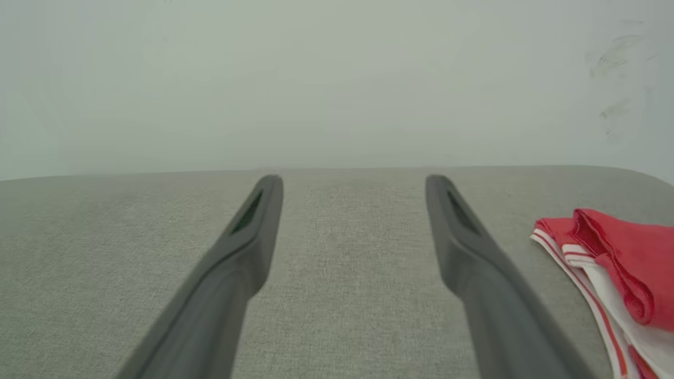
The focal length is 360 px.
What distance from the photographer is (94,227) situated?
41.2 centimetres

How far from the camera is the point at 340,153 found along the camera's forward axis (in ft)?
2.297

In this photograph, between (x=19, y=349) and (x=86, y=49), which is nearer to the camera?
(x=19, y=349)

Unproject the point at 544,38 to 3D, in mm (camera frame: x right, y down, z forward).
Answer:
(336, -244, 551)

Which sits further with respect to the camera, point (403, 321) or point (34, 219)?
point (34, 219)

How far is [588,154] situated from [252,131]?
63.1 centimetres

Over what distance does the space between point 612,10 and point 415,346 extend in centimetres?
59.9

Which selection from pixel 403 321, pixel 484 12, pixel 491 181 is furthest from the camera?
pixel 484 12

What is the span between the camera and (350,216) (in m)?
0.386

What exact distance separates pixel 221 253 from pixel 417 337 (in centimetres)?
20.9

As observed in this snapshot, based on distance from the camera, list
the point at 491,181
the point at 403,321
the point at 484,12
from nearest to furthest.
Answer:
the point at 403,321
the point at 491,181
the point at 484,12

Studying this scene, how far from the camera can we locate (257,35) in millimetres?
621

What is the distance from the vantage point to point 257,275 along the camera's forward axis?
8.6 centimetres

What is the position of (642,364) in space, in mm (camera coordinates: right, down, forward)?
(182, 105, 209)

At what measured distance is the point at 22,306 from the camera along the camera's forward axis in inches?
12.17

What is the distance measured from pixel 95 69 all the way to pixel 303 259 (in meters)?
0.657

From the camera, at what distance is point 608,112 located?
1.931 ft

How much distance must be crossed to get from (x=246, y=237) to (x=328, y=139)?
617 millimetres

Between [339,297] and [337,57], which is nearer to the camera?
[339,297]

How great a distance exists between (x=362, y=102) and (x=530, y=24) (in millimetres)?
302

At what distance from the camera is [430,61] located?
1.960ft

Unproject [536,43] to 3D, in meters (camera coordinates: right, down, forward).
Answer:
(0.324, -0.238, 0.556)

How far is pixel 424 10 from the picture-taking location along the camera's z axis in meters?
0.561
